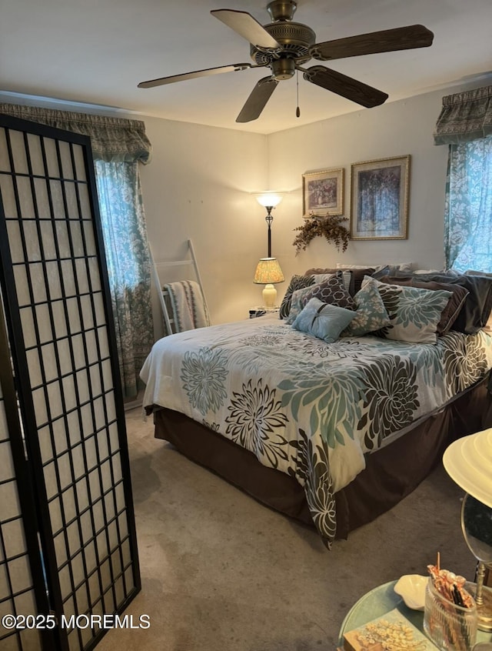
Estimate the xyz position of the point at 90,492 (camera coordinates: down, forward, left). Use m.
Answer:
(0.60, 1.55, 0.56)

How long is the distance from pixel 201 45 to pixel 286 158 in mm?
2389

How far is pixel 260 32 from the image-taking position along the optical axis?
165cm

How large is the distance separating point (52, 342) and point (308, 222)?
356cm

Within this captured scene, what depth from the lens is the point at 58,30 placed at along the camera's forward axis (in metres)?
2.14

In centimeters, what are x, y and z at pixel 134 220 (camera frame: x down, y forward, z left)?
(-93, 381, 98)

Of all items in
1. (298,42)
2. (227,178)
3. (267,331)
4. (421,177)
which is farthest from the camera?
(227,178)

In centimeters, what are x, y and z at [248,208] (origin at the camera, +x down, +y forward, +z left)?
(-130, 477, -3)

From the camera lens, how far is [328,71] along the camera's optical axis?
2.02 meters

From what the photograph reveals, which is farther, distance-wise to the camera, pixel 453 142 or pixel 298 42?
pixel 453 142

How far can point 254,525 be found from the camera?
2.21 meters

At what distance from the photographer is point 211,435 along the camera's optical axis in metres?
2.65

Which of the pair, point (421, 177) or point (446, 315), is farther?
point (421, 177)

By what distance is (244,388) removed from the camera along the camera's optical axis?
7.71 ft

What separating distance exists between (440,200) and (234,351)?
2.24 m

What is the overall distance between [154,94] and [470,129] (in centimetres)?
235

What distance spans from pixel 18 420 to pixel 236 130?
4.03 meters

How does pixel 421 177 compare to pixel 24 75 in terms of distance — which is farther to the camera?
pixel 421 177

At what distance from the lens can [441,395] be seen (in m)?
2.58

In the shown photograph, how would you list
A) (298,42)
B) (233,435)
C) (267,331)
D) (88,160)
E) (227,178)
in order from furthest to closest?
(227,178)
(267,331)
(233,435)
(298,42)
(88,160)

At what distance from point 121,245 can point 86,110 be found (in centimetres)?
109

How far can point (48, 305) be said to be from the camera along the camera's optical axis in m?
1.35

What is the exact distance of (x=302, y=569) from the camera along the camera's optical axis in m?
1.91
